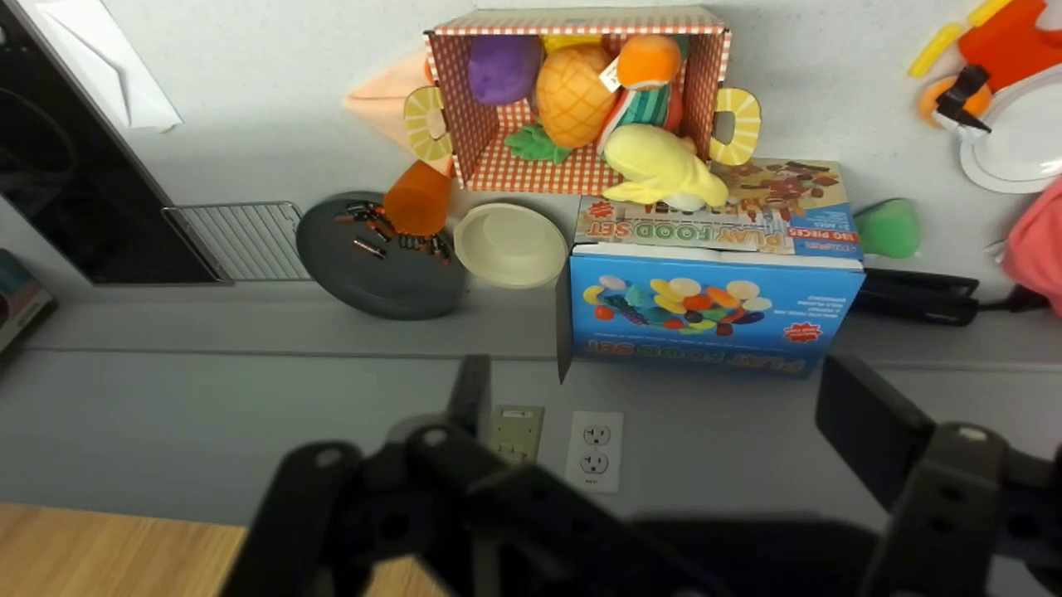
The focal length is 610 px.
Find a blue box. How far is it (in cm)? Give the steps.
Position in the image: (739, 308)
Endpoints: (567, 269), (861, 268)
Apparent size = √((861 − 567)² + (269 − 268)²) = 294 px
Physical size ≈ 27.8 cm
Distance from the camera = focal length × physical size ÷ apparent size = 610 × 27.8 ÷ 294 = 57.7 cm
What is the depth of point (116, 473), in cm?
90.6
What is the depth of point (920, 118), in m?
0.630
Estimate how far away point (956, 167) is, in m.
0.665
